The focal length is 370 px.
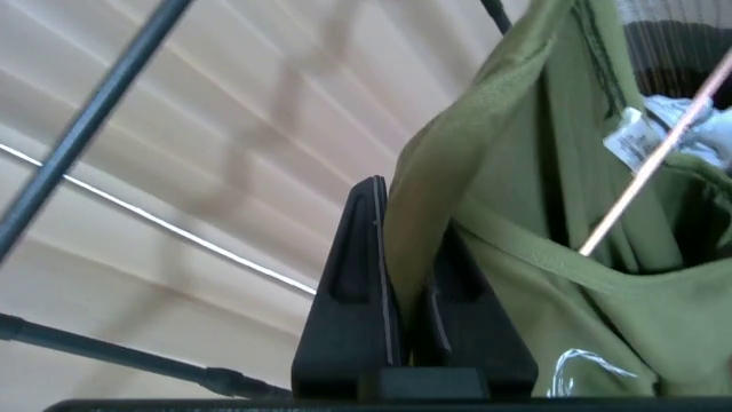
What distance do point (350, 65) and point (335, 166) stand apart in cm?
20.2

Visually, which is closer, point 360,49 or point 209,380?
point 209,380

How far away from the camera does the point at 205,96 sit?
0.599m

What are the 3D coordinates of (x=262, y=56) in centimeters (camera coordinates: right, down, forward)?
(-17.4, -25.7, 63.3)

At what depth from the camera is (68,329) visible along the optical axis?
57.1 centimetres

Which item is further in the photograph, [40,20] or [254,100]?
[254,100]

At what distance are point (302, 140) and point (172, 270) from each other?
12.95 inches

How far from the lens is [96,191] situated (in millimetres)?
544

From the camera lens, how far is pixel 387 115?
0.817 meters

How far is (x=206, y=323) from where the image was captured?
69.6 cm

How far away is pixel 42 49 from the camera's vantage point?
480mm

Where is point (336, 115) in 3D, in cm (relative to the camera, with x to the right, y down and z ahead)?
(-5.4, -18.3, 74.5)

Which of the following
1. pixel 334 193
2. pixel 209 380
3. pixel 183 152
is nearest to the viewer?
pixel 209 380

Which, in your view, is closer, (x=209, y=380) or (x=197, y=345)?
(x=209, y=380)

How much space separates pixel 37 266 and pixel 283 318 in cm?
42.7

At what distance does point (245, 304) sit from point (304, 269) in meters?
0.139

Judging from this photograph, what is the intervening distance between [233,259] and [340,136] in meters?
0.319

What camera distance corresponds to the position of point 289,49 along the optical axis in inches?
25.86

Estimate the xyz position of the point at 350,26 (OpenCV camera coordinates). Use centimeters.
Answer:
(-2.6, -34.7, 71.5)

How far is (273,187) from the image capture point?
0.705 m

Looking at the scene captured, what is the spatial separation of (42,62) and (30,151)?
12.0cm

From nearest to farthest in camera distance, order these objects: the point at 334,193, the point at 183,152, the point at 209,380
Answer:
1. the point at 209,380
2. the point at 183,152
3. the point at 334,193

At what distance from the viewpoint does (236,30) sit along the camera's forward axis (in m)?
0.598
